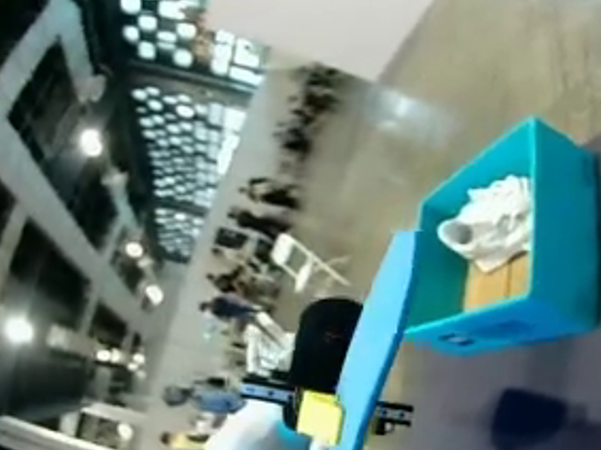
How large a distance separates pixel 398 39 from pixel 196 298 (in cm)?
503.0

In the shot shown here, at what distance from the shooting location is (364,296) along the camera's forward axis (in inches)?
155.74

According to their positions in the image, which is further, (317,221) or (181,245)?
(181,245)

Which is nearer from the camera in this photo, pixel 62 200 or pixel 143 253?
pixel 62 200

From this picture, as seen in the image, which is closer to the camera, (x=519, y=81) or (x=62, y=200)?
(x=519, y=81)

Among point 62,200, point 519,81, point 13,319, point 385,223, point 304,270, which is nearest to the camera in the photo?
point 519,81

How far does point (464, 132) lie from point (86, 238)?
6812 mm

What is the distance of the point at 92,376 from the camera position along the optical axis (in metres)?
6.988

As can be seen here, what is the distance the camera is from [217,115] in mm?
7750

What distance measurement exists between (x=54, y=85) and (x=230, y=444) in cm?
715.3

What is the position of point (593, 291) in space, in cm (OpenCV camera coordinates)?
(40.2, 6.9, 51.9)

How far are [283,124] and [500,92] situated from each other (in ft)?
17.066

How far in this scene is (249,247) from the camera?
7.401 meters

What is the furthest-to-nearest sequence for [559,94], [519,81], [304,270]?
[304,270] > [519,81] > [559,94]

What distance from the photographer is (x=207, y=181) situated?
8.240 m

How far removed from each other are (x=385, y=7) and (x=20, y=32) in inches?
188.35

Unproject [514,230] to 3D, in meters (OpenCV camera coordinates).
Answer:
(0.349, -0.006, 0.679)

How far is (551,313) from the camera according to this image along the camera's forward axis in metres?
0.495

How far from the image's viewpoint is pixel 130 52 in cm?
717.9

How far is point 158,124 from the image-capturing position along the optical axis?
7814 millimetres

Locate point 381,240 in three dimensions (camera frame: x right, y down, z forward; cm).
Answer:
(72.1, 13.3, 398.8)

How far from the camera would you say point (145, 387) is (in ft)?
22.649

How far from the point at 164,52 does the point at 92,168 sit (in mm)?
2410
